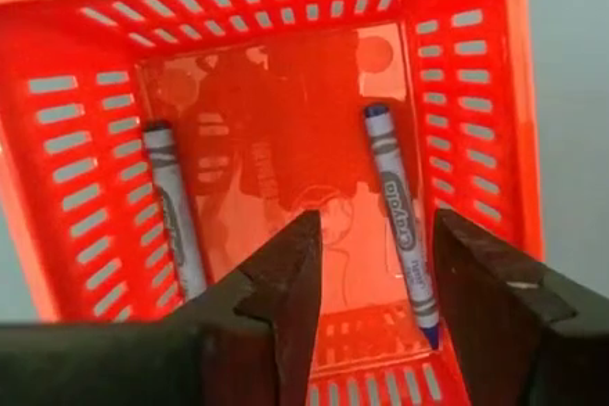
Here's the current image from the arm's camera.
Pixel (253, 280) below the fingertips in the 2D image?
yes
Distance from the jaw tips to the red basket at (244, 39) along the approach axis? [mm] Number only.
47
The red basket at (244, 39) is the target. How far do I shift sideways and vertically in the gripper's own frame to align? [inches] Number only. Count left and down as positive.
1.6, -1.6
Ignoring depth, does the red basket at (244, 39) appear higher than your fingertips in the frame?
yes
